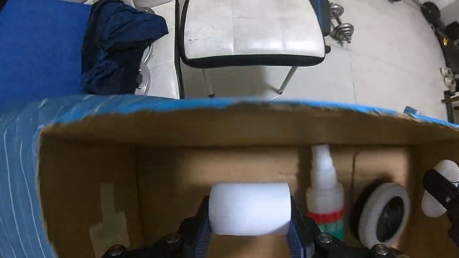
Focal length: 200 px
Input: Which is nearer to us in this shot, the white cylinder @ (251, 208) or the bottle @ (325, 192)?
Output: the white cylinder
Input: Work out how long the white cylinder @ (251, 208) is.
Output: about 1.7 inches
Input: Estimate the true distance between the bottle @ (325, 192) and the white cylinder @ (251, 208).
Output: about 3.0 inches
